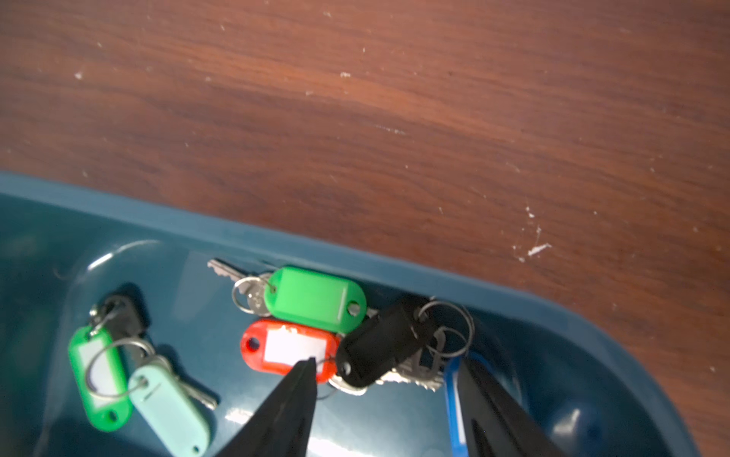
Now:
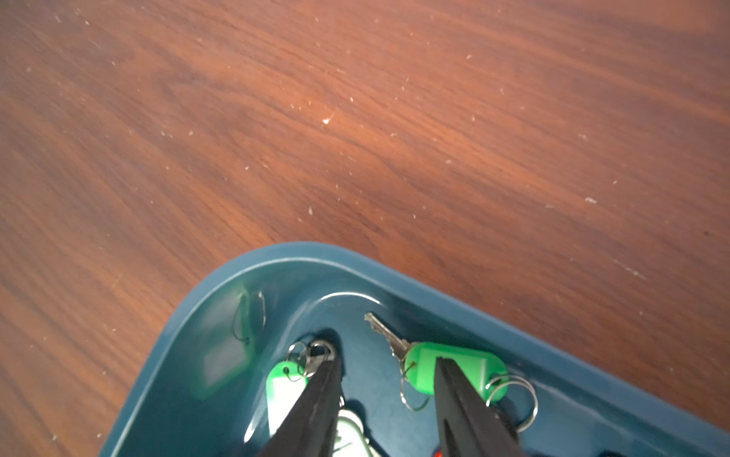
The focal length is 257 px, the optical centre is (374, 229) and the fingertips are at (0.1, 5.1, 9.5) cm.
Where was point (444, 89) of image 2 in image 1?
[188, 5]
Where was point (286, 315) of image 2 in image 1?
[73, 281]
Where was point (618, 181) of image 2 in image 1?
[366, 48]
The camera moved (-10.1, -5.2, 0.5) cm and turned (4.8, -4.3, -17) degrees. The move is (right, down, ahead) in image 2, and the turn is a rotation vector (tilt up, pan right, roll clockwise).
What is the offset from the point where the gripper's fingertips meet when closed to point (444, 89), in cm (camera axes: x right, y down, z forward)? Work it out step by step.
In image 1: (188, 5)
Lens distortion: small
Corrected for the turn = (188, 5) rotated by (-4.8, 4.3, 17) degrees = (289, 12)
Shift in x = 289 - 444 = -155 px
Pixels from centre = 289 - 374 = -85 px
Depth = (focal length * move right - pixels from centre * move ahead) / shift = (257 * (-10.1) - (-85) * 0.5) / (-155) = (-2595.7 - (-42.5)) / (-155) = -2553.2 / (-155) = 16.5 cm
Right of the camera ~ 4.5 cm
Down from the camera ~ -8.4 cm
From the fingertips = (right, down, depth) - fingertips = (4.5, -8.4, 16.5) - (0.1, 5.1, 9.5) = (4.4, -13.5, 7.0) cm
If I closed now, would that point be between the fingertips? no
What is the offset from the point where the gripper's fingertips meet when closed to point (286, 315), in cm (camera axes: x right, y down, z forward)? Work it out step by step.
In image 1: (73, 281)
Lens distortion: small
Corrected for the turn = (73, 281) rotated by (-4.8, 4.3, 17) degrees = (109, 217)
Shift in x = 109 - 286 = -177 px
Pixels from centre = 109 - 374 = -265 px
Depth = (focal length * move right - pixels from centre * move ahead) / shift = (257 * (-10.1) - (-265) * 0.5) / (-177) = (-2595.7 - (-132.5)) / (-177) = -2463.2 / (-177) = 13.9 cm
Right of the camera ~ -4.8 cm
Down from the camera ~ 4.4 cm
From the fingertips = (right, down, depth) - fingertips = (-4.8, 4.4, 13.9) - (0.1, 5.1, 9.5) = (-4.9, -0.7, 4.4) cm
If I closed now, would that point be between the fingertips? no
